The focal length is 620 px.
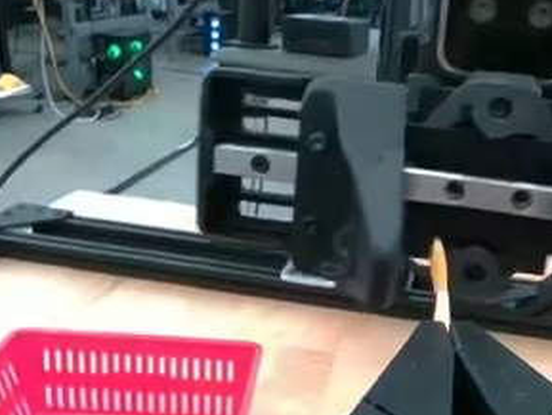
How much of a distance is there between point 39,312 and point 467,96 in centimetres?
44.6

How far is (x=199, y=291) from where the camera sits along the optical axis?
567 mm

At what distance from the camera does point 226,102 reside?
19.8 centimetres

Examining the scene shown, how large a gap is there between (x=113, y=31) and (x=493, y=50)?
507.3cm

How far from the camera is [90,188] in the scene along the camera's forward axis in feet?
10.513

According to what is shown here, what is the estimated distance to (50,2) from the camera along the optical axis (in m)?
4.810

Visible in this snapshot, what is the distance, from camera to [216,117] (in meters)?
0.199

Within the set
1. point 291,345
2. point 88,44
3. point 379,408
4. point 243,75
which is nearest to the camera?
point 379,408

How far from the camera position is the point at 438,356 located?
3.35 inches

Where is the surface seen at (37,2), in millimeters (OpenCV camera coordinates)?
(-1533, -1336, 4428)

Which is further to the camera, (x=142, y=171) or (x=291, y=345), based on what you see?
(x=142, y=171)

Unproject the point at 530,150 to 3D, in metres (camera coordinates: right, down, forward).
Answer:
(0.076, -0.017, 0.176)

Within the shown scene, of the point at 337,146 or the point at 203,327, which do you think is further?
the point at 203,327

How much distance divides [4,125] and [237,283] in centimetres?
399.8

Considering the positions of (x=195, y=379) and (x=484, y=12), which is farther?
(x=195, y=379)

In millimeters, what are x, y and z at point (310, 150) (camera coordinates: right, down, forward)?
(10, -16, 173)

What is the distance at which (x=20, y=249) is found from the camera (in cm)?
61.8

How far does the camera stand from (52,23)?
4829 millimetres

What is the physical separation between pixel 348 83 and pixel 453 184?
43 millimetres

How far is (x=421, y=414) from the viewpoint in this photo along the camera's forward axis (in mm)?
68

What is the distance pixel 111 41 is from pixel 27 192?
2.173m

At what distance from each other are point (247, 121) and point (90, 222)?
487 mm

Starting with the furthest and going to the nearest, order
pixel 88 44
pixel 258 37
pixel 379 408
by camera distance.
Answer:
pixel 88 44
pixel 258 37
pixel 379 408
